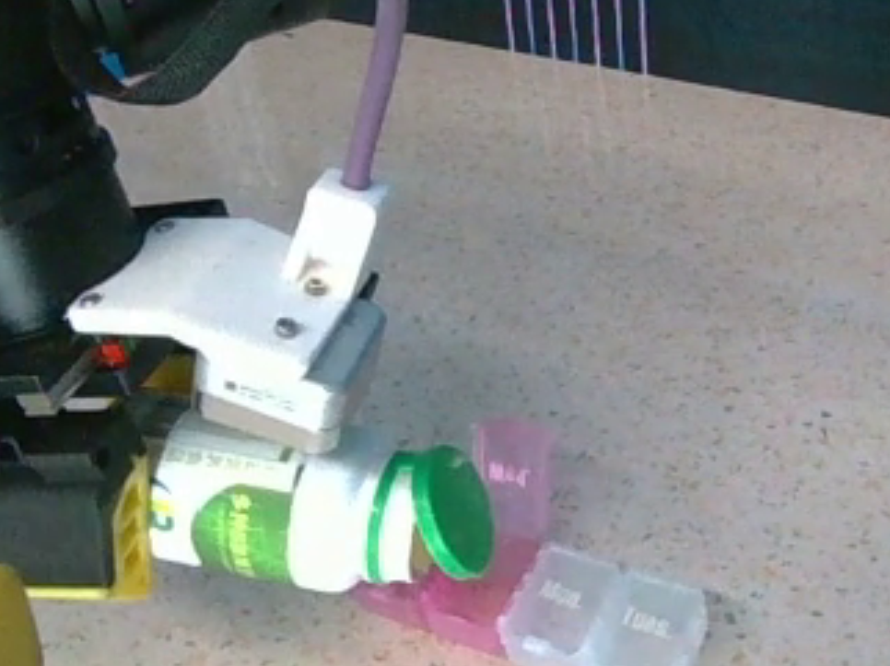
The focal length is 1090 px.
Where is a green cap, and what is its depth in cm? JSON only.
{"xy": [454, 518], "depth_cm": 31.3}
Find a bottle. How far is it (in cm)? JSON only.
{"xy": [252, 509], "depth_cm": 30.7}
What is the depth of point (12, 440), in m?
0.283
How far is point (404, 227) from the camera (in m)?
0.591
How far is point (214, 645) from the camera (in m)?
0.369
